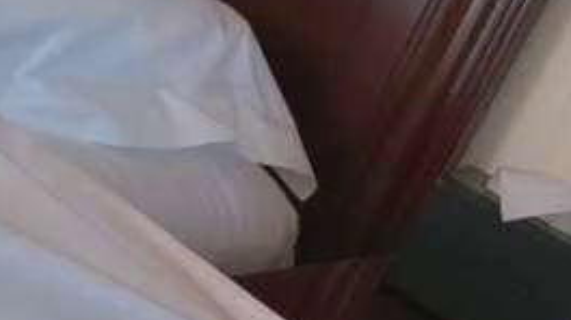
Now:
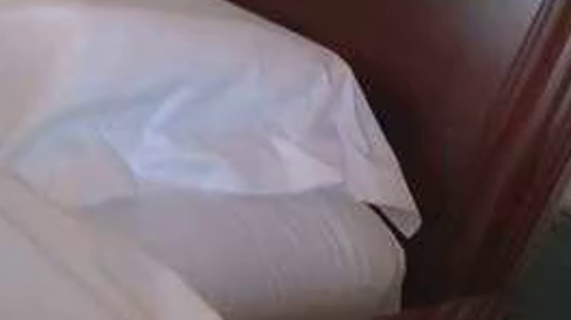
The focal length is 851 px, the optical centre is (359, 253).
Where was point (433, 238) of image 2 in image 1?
[328, 202]
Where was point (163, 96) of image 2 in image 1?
[37, 38]
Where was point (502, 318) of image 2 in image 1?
[383, 283]
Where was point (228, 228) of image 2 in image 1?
[105, 180]
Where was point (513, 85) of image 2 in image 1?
[413, 52]
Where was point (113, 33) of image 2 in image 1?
out of view
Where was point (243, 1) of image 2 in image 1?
out of view
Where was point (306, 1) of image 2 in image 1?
out of view
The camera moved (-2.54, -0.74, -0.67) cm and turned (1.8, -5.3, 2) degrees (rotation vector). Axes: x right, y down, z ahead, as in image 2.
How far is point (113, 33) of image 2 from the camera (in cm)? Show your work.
Same point in image 1: out of view, so can't triangulate
Depth by eye ~ 47.7 cm
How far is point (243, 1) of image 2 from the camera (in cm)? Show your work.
Same point in image 1: out of view, so can't triangulate
Depth by eye ~ 90.0 cm
